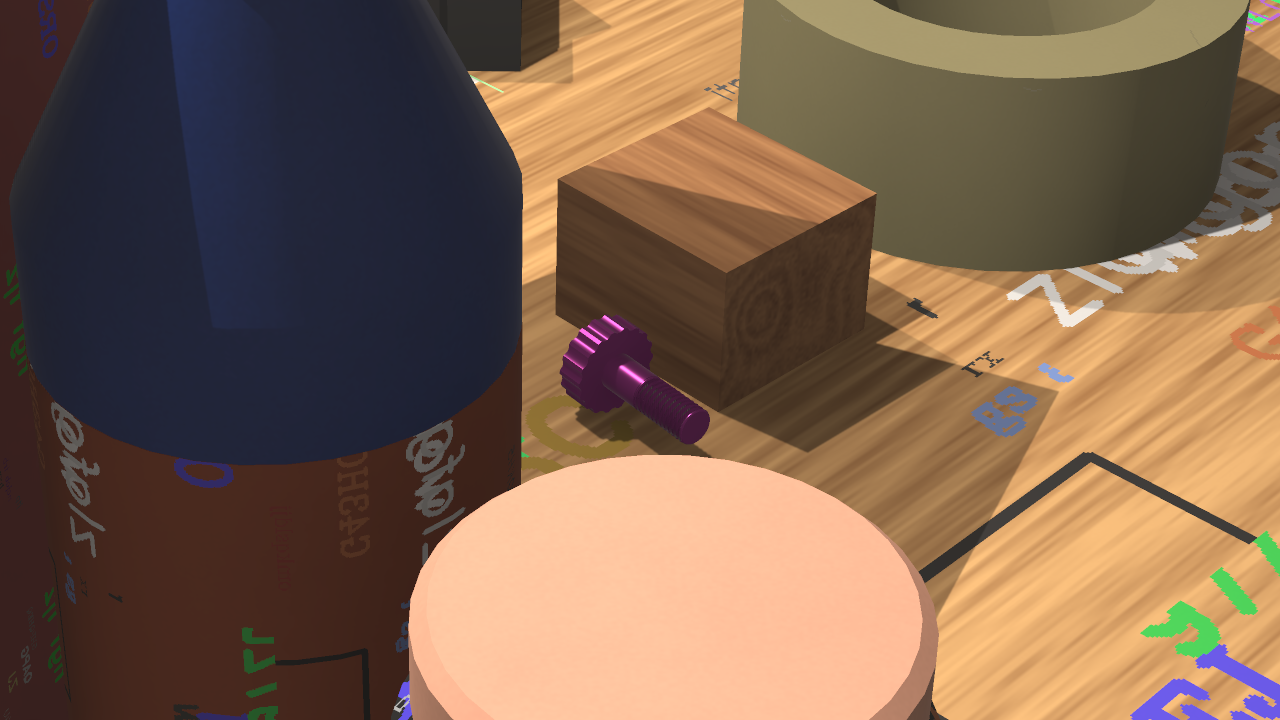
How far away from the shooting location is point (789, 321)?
1.823ft

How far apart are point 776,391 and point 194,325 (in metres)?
0.25

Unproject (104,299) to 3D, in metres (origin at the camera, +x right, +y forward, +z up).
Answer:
(-0.064, 0.324, 0.007)

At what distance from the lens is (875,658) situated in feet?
0.98

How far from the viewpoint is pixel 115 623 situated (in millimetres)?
355

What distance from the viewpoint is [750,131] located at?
1.895 ft

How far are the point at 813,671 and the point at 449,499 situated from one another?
0.07 m

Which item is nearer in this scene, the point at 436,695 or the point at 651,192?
the point at 436,695

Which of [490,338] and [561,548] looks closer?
[561,548]

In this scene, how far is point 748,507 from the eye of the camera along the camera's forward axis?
32.0 cm

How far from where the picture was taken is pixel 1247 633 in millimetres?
500

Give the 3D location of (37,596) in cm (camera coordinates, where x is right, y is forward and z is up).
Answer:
(-9.1, 41.5, -3.6)

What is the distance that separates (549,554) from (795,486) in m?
0.03

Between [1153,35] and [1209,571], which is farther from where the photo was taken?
[1153,35]

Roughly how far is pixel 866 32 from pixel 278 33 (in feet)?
0.94

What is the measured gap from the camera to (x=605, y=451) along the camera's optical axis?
21.23 inches

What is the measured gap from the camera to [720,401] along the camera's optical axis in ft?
1.80

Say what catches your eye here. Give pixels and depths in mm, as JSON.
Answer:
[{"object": "block", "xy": [716, 253], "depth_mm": 538}]
